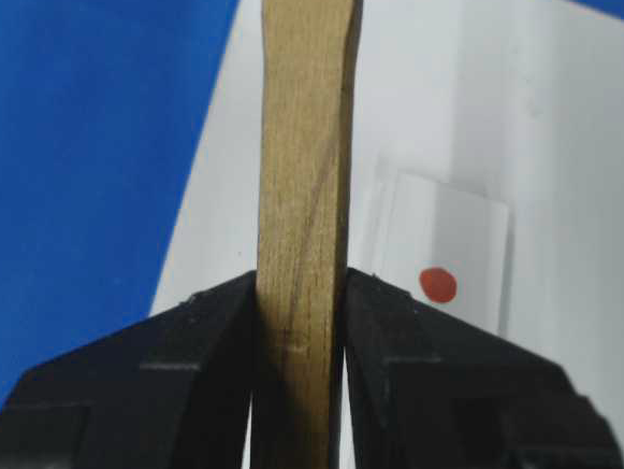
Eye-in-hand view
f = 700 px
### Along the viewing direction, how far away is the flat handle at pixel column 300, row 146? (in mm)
I'd estimate 127 mm.

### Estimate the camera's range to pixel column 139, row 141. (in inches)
The camera is 11.9 in from pixel column 139, row 141.

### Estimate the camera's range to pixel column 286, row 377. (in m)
I'd say 0.126 m.

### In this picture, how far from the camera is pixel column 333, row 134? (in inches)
Roughly 4.9 in from the viewpoint.

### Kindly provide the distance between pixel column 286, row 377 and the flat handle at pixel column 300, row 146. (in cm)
They're about 4.2 cm apart.

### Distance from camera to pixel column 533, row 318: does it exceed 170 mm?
yes

